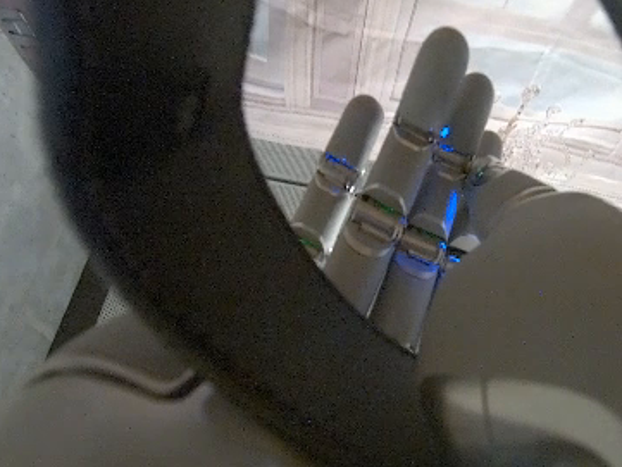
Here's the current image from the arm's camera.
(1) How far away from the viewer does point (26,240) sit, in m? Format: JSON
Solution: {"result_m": 1.004}
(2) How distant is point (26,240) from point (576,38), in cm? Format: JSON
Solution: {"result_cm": 111.7}
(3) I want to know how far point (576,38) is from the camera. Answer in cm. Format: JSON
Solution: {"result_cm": 43.0}
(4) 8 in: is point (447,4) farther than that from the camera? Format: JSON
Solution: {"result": true}
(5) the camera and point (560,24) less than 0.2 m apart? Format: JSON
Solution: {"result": false}
